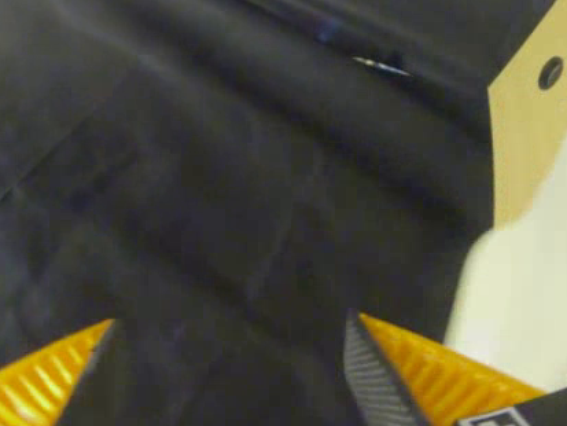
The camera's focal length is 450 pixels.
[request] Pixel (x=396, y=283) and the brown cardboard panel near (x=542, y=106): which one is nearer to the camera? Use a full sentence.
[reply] Checking pixel (x=396, y=283) against the brown cardboard panel near (x=542, y=106), the one with less depth is the brown cardboard panel near (x=542, y=106).
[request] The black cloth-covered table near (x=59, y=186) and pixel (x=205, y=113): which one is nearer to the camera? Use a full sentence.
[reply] Checking the black cloth-covered table near (x=59, y=186) against pixel (x=205, y=113), the one with less depth is the black cloth-covered table near (x=59, y=186).
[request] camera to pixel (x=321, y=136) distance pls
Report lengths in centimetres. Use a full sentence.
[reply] The estimated depth of pixel (x=321, y=136) from the camera is 72.2 cm.
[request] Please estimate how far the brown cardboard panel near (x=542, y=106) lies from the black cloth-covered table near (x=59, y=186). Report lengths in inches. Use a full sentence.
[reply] Going straight from the brown cardboard panel near (x=542, y=106) to the black cloth-covered table near (x=59, y=186) covers 25.9 in.
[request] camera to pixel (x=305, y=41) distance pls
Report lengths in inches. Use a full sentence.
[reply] From the viewpoint of this photo, pixel (x=305, y=41) is 30.1 in away.
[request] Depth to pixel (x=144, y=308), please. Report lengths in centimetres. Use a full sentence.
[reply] In camera coordinates, pixel (x=144, y=308) has a depth of 51.4 cm.
